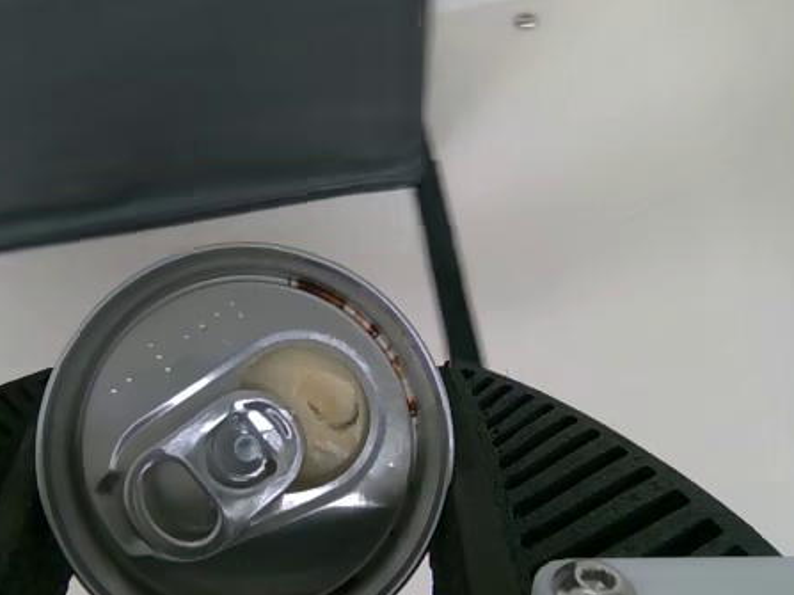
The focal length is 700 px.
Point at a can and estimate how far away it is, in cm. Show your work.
Position in the image: (246, 455)
Edge pixels: (38, 452), (452, 452)
Size in the image = 452 - 38 = 414 px
Actual size: about 5.4 cm
Depth = focal length * actual size / size in the image = 700 * 5.4 / 414 = 9.1 cm
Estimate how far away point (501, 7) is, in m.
0.457
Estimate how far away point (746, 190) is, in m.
0.396
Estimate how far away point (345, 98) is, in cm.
35.1
